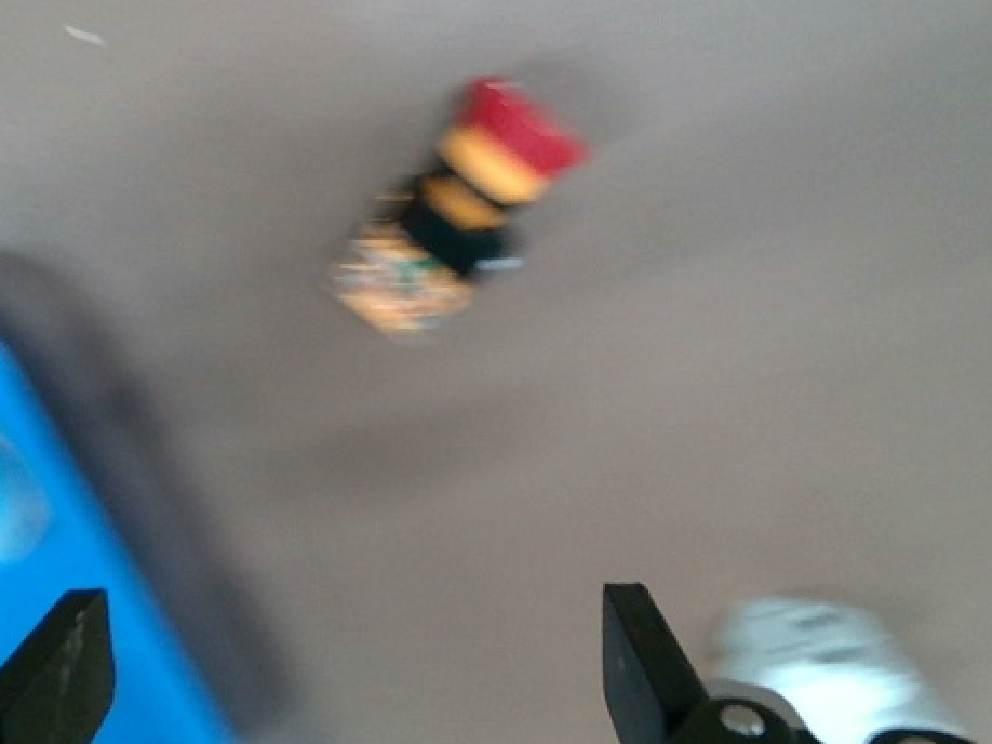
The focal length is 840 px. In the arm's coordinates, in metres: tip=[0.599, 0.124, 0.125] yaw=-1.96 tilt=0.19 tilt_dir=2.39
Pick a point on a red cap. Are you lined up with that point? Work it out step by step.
Red cap: pixel (496, 109)
Where the gripper would land: (401, 361)
Gap right in the image ≈ 0.029 m
Gap up in the image ≈ 0.087 m
Image right, in the arm's axes = (cos(yaw), sin(yaw)) = (cos(-1.96), sin(-1.96)) = (-0.379, -0.925)
Image up, in the arm's axes = (-sin(yaw), cos(yaw)) = (0.925, -0.379)
Move = gap right × image right + gap up × image up = 0.029 × (-0.379, -0.925) + 0.087 × (0.925, -0.379) = (0.069, -0.060) m
New position = tip + move = (0.599, 0.124) + (0.069, -0.060) = (0.668, 0.064) m
Length of the move = √(0.069² + (-0.060)²) = 0.091 m
Lined up (within 0.02 m)? 0.091 ≥ 0.02, so no
